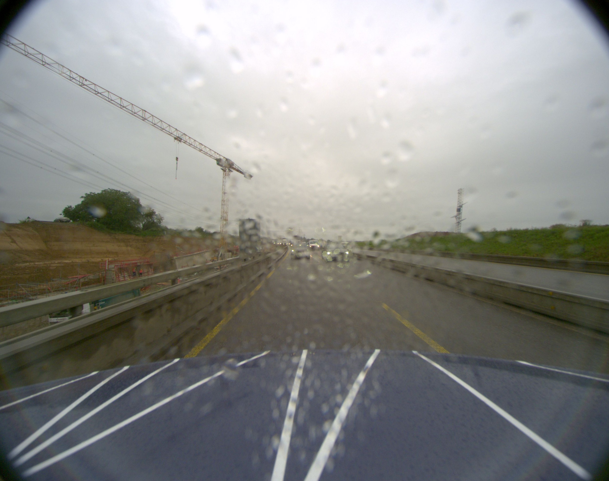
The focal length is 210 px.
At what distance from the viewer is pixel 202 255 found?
78027mm

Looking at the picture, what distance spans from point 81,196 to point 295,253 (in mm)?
95540

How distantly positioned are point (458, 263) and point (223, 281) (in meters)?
15.1

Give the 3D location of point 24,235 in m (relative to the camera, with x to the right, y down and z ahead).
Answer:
(-62.64, -1.59, 47.69)

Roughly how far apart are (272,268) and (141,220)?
8534 cm

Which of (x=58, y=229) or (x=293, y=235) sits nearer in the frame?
(x=293, y=235)

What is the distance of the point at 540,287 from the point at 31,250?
3044 inches

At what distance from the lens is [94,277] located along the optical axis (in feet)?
143

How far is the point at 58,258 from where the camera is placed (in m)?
49.5

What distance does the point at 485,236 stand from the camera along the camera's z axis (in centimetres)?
2494

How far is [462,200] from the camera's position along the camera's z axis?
43354 millimetres

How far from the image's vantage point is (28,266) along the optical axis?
41.5 m

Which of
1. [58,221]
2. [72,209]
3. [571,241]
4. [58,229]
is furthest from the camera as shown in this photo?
[72,209]

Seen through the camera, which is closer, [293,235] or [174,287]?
[174,287]

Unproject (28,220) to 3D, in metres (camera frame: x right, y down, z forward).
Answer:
(-68.25, -5.45, 52.59)

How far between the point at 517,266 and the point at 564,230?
12.0 metres

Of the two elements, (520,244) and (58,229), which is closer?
(520,244)

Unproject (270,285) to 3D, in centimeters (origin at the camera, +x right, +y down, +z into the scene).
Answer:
(-138, 166, 842)

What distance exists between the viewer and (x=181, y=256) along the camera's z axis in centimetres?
6414

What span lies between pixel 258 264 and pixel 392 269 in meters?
6.74

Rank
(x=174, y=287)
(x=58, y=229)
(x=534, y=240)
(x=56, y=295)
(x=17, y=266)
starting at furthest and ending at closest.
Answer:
(x=58, y=229)
(x=17, y=266)
(x=56, y=295)
(x=534, y=240)
(x=174, y=287)

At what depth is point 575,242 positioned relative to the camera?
1586cm

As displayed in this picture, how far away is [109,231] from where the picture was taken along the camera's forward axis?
65.9 meters
